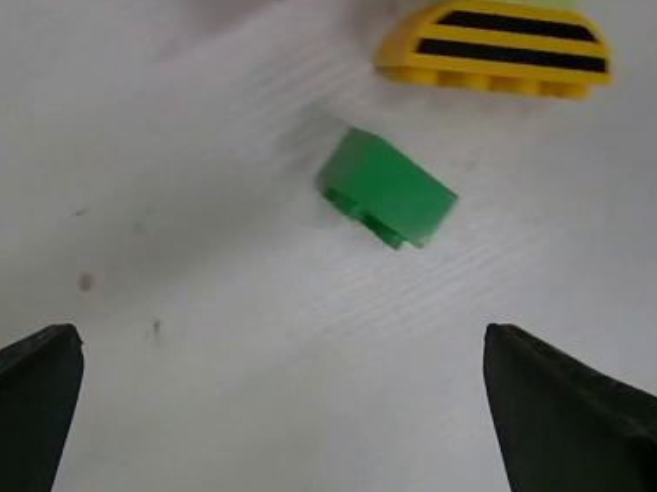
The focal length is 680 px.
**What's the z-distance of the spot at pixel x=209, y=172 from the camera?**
21.5 centimeters.

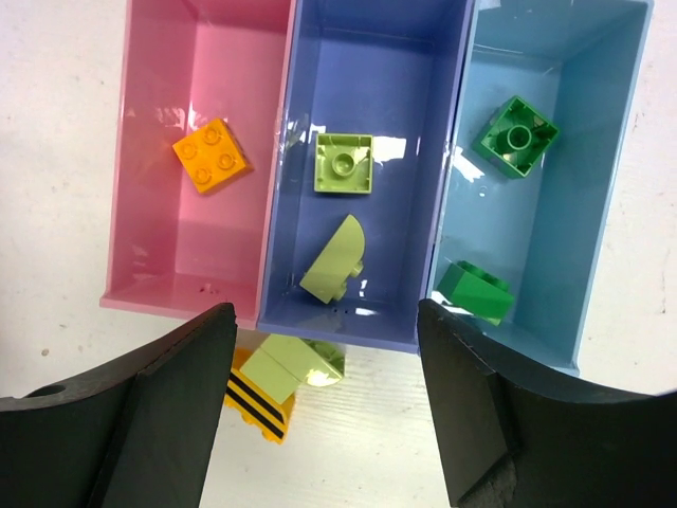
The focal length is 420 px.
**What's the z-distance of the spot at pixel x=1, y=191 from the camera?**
26.4 centimeters.

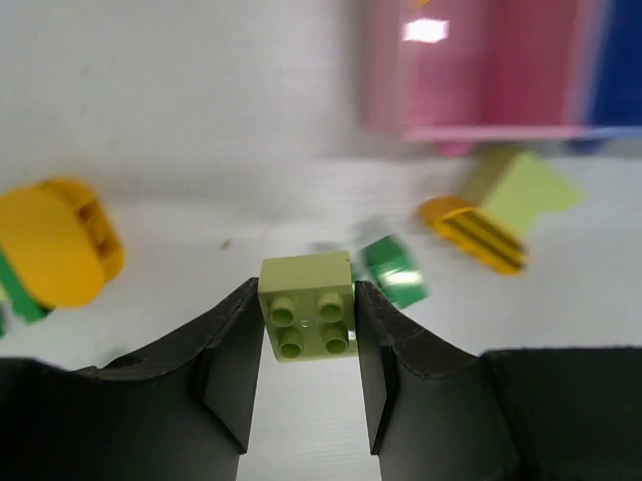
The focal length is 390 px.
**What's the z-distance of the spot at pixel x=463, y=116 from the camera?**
22.0 centimeters.

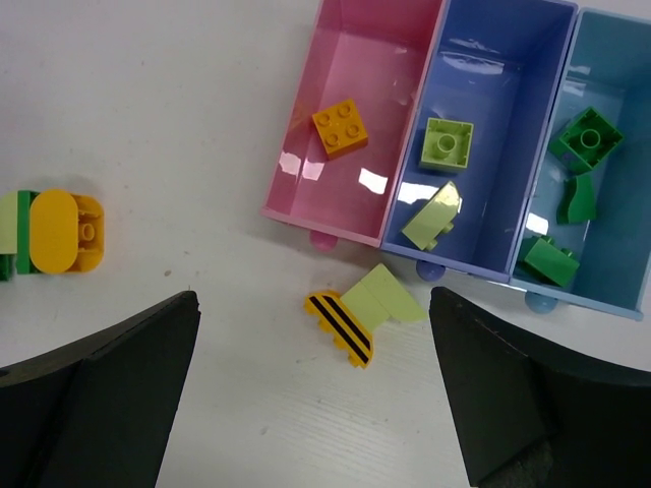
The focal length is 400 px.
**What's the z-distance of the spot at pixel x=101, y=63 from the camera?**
32.9 centimeters.

